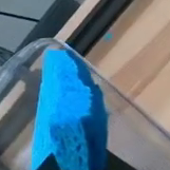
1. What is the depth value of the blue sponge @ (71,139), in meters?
0.083 m
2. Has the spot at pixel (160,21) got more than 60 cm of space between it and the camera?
no
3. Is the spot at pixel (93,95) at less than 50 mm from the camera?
no
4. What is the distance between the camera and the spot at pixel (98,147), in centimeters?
8.4 cm
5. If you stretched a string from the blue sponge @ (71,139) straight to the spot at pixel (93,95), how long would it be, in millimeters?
16 mm
